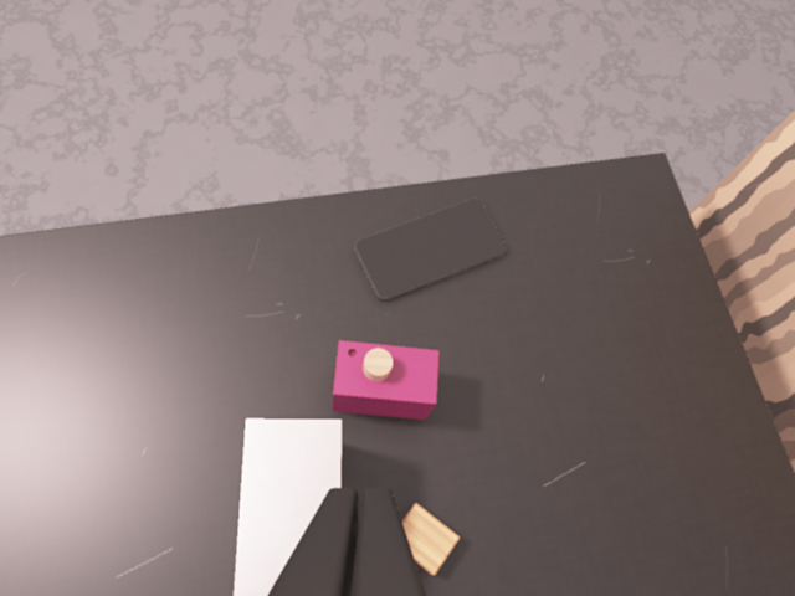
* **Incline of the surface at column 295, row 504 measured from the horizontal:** 0 degrees
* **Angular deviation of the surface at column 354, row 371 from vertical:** 90 degrees
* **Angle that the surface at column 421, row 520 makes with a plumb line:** 90 degrees
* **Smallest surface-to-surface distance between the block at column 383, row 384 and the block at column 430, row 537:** 7.4 cm
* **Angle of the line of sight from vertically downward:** 23 degrees
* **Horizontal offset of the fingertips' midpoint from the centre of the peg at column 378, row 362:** 14.4 cm
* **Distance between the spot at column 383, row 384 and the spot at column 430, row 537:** 13.2 cm
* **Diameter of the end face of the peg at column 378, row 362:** 2.3 cm
